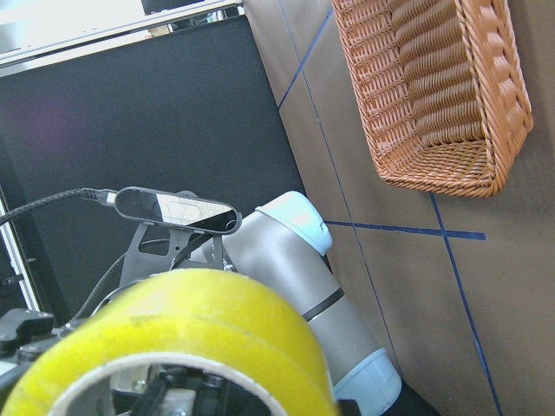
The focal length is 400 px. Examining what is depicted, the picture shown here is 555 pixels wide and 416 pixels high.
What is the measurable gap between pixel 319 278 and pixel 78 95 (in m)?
1.170

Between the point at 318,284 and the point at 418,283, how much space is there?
0.380 meters

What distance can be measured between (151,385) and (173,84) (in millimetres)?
1283

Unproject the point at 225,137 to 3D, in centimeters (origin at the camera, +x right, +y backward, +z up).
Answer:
(-17.5, -133.5, 23.1)

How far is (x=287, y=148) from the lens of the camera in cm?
136.2

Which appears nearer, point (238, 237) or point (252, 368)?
point (252, 368)

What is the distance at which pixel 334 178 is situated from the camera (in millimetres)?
998

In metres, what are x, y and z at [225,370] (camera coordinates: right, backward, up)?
(-0.014, -0.102, -0.042)

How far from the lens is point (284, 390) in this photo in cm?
10.3

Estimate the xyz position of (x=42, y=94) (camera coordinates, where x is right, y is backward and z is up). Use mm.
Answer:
(-733, -1245, 348)

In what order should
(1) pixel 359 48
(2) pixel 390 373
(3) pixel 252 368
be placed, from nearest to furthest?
(3) pixel 252 368
(2) pixel 390 373
(1) pixel 359 48

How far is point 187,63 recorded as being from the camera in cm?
131.0

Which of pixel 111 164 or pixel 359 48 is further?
pixel 111 164

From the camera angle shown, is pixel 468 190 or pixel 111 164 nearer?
pixel 468 190

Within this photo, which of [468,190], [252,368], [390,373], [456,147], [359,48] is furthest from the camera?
[359,48]

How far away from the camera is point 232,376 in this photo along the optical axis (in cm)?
10.2

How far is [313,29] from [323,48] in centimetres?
5.3

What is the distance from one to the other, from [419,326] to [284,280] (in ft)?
1.612

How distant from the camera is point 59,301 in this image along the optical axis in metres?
1.244

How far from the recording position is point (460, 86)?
0.416 metres

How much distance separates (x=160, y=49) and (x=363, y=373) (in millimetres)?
1222

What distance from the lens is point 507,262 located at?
45.2 cm

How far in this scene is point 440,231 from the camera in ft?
1.893
